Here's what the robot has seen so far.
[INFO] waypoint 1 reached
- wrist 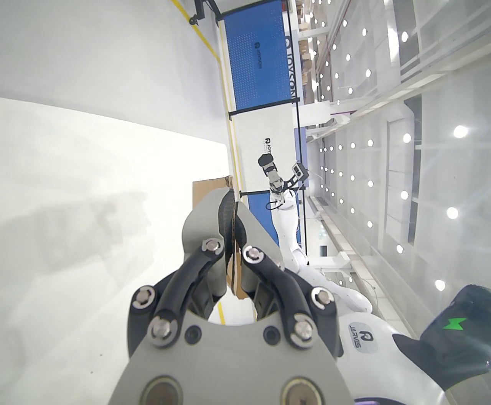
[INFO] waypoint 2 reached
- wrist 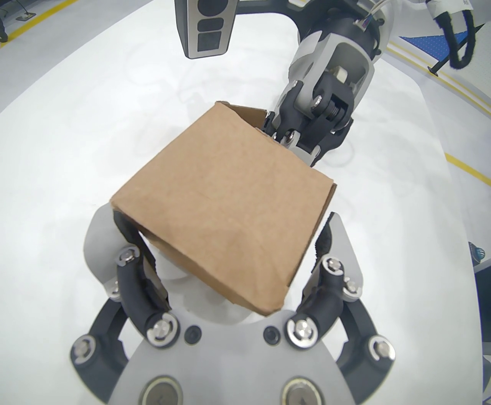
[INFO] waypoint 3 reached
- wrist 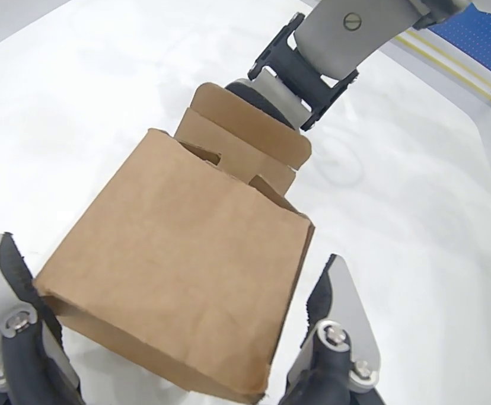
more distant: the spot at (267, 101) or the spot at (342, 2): spot at (267, 101)
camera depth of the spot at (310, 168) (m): 0.30
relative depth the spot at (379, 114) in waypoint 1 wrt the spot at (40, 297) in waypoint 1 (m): 4.41
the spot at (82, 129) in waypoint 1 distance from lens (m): 0.24
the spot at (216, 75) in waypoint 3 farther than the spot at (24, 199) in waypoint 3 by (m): 0.16
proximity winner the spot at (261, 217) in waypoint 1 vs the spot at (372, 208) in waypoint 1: spot at (261, 217) in waypoint 1
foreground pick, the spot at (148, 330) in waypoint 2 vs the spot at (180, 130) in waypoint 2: spot at (148, 330) in waypoint 2
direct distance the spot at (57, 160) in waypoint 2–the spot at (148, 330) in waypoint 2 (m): 0.17
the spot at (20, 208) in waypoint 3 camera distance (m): 0.15
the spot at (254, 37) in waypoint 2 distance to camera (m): 0.30
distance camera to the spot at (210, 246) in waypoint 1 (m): 0.09
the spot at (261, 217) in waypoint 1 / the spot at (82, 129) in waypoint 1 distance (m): 3.24
